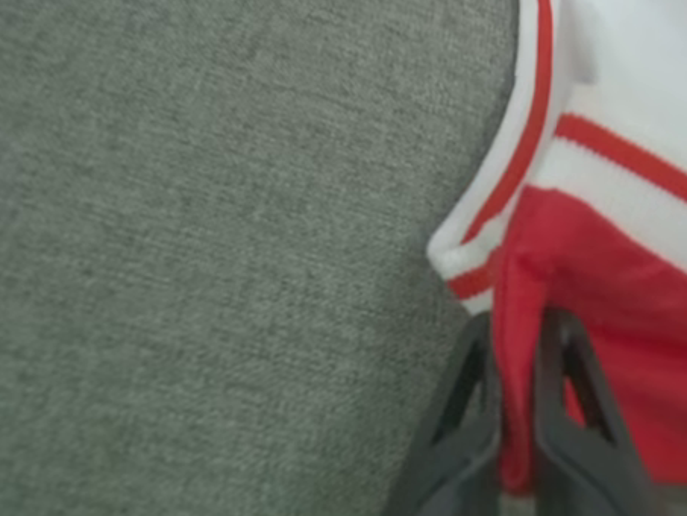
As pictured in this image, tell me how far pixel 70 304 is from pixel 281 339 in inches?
1.12

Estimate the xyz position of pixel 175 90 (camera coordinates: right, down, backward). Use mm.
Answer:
(-27, -27, -129)

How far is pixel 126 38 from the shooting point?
132 mm

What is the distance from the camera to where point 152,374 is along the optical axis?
4.30 inches

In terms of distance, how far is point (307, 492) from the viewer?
4.24 inches

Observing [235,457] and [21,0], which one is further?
[21,0]

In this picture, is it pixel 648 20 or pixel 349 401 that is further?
pixel 648 20

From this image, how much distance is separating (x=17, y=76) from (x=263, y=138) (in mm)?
37

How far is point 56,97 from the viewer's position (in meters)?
0.124

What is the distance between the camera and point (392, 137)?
136mm

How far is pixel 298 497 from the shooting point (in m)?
0.107

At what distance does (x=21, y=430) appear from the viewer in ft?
0.343

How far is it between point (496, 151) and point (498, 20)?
3.8 cm

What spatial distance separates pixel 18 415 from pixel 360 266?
5.1 centimetres

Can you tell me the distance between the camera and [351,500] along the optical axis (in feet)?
0.355

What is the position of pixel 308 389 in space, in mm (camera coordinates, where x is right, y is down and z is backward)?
(-5, 19, -112)

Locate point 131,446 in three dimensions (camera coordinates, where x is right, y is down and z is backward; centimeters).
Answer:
(-2.8, 2.5, -10.6)

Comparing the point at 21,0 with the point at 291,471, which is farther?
the point at 21,0

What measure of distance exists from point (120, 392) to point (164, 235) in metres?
0.024

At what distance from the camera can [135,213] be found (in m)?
0.118

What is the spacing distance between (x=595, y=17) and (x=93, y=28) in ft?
0.309
